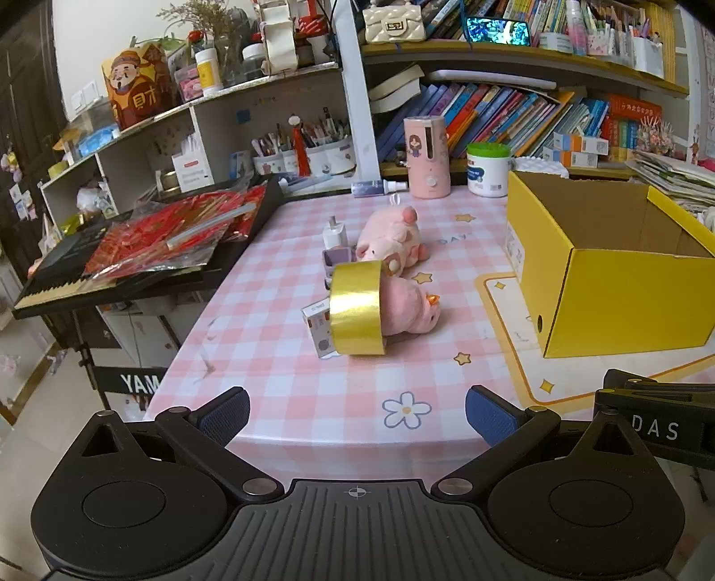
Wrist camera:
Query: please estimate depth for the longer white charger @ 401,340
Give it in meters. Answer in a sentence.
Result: I can't tell, because I don't see any longer white charger.
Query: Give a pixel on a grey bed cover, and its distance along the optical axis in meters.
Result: I can't find the grey bed cover in this picture.
Query: Tell me whether pixel 614,222 is closer to the camera than the white tub @ 486,170. True or false?
Result: True.
